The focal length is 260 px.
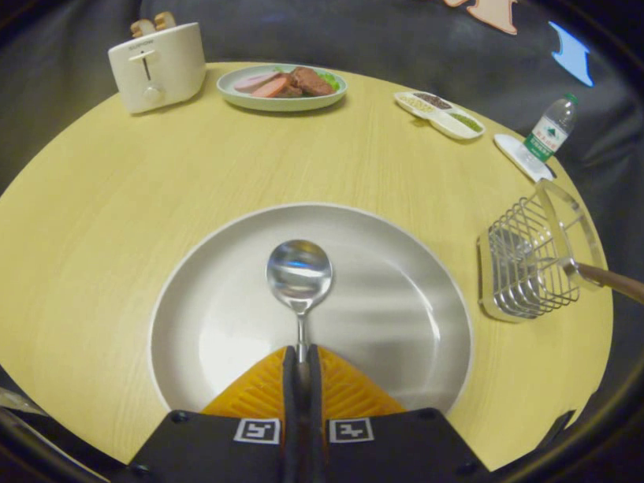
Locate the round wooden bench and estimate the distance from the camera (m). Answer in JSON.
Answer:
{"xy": [95, 207], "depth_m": 0.203}

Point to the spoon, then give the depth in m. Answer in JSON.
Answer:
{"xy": [299, 274], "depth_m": 0.178}

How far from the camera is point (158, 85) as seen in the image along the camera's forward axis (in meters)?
0.263

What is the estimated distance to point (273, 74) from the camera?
347mm

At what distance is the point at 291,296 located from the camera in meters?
0.171

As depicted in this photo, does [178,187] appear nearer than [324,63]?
Yes

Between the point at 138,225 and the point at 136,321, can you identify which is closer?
the point at 136,321

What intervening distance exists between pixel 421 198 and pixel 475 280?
0.380ft

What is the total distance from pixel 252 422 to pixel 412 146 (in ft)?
1.200

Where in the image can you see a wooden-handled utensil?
(612, 282)

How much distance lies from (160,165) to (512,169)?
536mm

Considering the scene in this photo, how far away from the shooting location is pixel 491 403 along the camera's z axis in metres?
0.148

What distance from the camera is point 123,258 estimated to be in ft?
0.591

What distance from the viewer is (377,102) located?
384mm

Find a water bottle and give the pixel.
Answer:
(551, 130)

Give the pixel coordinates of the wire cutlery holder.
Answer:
[525, 266]

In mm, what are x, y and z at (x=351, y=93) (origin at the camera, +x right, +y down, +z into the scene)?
(57, -306, 391)

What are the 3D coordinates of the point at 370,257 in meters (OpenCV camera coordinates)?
(0.039, 0.014, 0.204)

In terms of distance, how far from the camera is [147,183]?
23.0 cm

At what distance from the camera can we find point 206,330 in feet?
0.503

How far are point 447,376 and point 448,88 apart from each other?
2.250 feet

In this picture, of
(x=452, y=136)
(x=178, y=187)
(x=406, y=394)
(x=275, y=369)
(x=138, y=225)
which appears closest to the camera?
(x=275, y=369)

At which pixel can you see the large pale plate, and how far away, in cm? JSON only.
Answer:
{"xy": [206, 325], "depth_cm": 15.5}
